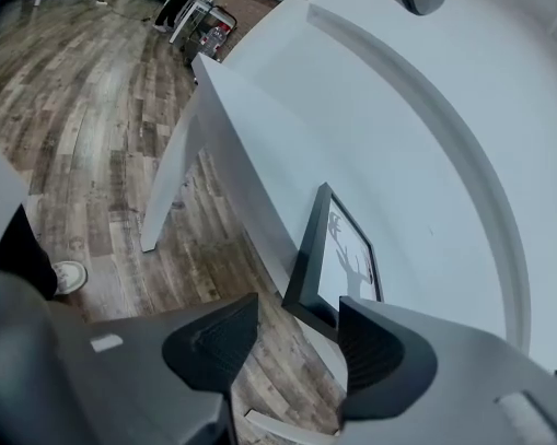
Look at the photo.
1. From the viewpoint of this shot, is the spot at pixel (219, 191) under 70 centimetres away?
nope
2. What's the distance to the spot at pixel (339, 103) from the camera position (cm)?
100.7 centimetres
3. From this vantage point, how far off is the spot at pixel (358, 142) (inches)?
38.4 inches
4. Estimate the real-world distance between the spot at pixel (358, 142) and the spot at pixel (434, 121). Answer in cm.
53.0 centimetres
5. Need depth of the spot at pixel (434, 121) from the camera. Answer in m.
0.650 metres
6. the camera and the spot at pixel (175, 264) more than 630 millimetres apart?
yep
